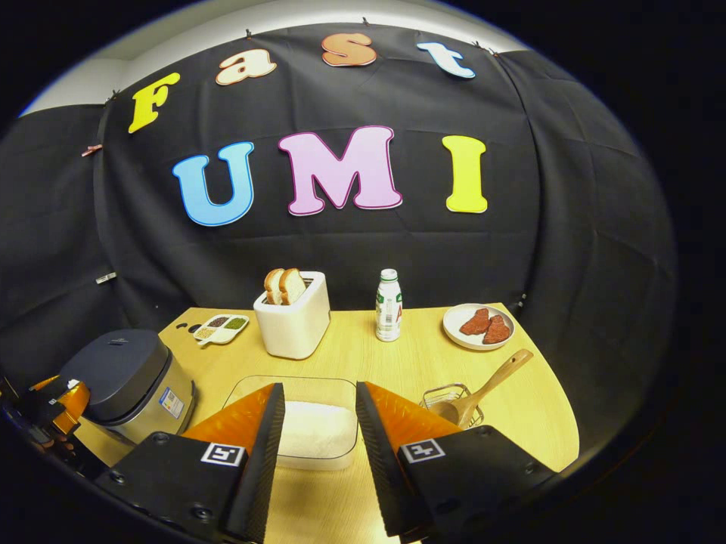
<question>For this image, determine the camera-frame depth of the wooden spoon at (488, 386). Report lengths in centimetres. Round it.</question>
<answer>Somewhere near 29cm.</answer>
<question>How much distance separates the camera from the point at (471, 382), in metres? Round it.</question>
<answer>I'd estimate 0.43m.</answer>
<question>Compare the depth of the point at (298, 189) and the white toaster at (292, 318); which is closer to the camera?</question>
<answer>Should be the white toaster at (292, 318).</answer>
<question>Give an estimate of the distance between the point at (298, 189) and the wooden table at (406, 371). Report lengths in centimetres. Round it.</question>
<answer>Roughly 66cm.</answer>
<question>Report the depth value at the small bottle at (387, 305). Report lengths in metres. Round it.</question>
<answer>About 0.57m.</answer>
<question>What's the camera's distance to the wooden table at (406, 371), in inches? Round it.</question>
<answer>Roughly 19in.</answer>
